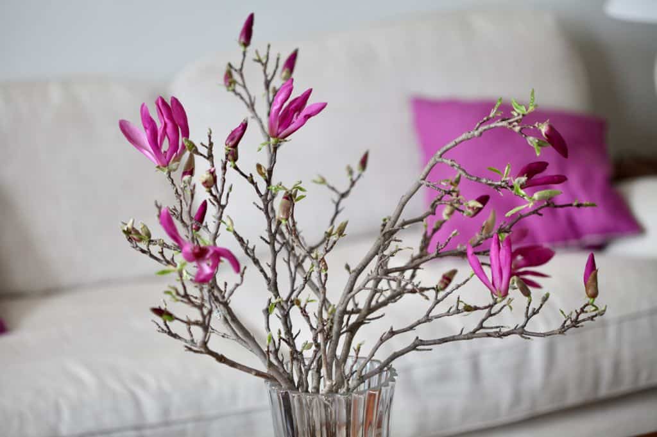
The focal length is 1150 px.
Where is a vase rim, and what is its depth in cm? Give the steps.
Position in the image: (366, 388)
Endpoints: (267, 388), (396, 378)
Size in the image = √((396 − 267)² + (388 − 378)²) = 129 px
Physical size ≈ 15.2 cm
Depth = focal length × physical size ÷ size in the image = 1150 × 15.2 ÷ 129 = 135.5 cm
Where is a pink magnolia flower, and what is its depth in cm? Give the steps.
Position in the image: (197, 251)
Endpoints: (160, 220), (238, 272)
Size in the image = √((238 − 160)² + (272 − 220)²) = 94 px
Physical size ≈ 9.5 cm
Depth = focal length × physical size ÷ size in the image = 1150 × 9.5 ÷ 94 = 116.2 cm
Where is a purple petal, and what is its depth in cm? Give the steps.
Position in the image: (152, 135)
Endpoints: (142, 103), (162, 166)
Size in the image = √((162 − 142)² + (166 − 103)²) = 66 px
Physical size ≈ 7.2 cm
Depth = focal length × physical size ÷ size in the image = 1150 × 7.2 ÷ 66 = 125.5 cm
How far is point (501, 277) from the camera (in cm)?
124.8
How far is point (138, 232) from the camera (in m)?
1.266
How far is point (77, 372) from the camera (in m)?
2.058
